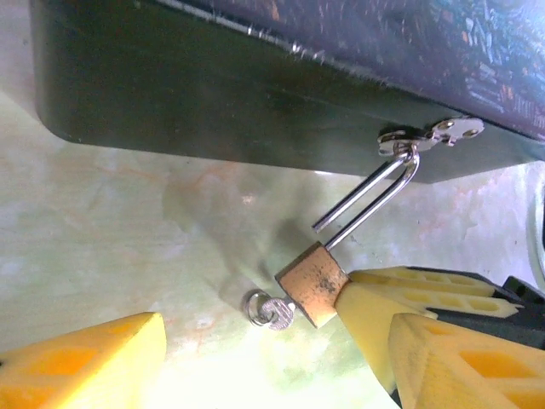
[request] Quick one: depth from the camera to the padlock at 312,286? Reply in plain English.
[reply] Seen from the camera, the padlock at 312,286 lies at a depth of 14.3 centimetres.
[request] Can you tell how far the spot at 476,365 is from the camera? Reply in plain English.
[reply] The camera sees the spot at 476,365 at a depth of 7.0 centimetres.
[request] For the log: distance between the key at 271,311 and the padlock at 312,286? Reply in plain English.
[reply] A straight line from the key at 271,311 to the padlock at 312,286 would be 2.3 centimetres long.
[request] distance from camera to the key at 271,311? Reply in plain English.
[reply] The key at 271,311 is at a depth of 15.0 centimetres.
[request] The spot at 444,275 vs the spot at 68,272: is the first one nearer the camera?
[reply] no
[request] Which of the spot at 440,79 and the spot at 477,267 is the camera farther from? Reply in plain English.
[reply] Between the spot at 440,79 and the spot at 477,267, the more distant from the lens is the spot at 477,267.
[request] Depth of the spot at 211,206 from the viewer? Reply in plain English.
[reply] From the lens, the spot at 211,206 is about 14.3 centimetres away.
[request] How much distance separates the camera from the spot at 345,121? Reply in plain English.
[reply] The spot at 345,121 appears at a camera distance of 11.1 centimetres.
